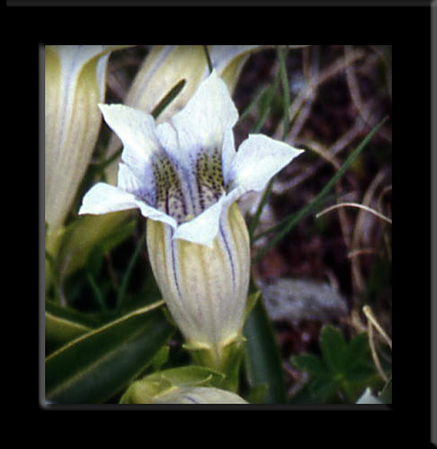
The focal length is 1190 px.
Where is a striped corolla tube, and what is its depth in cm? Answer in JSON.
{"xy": [193, 206], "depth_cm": 20.2}
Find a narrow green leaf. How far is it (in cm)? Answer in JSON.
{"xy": [316, 202], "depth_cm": 20.7}
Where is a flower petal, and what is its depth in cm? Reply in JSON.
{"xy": [205, 119], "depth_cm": 19.0}
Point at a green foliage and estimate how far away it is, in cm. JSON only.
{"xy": [106, 358], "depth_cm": 20.2}
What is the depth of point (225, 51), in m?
0.203
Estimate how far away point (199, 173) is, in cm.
19.7
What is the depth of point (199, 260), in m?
0.187
